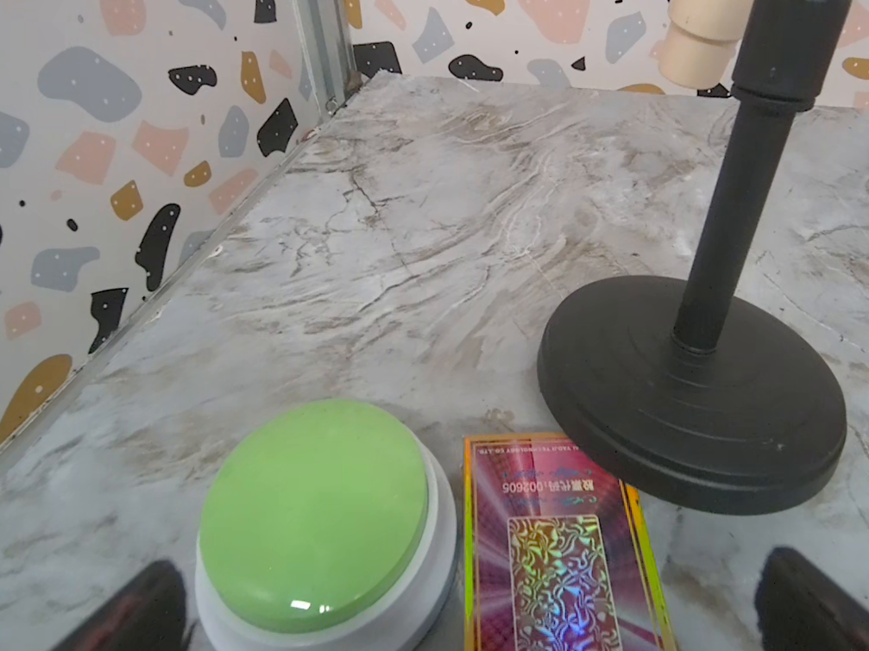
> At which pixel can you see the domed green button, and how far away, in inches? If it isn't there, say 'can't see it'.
(314,513), 7.0 inches
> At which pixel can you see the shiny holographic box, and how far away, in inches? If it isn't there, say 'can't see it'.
(567,579), 6.8 inches
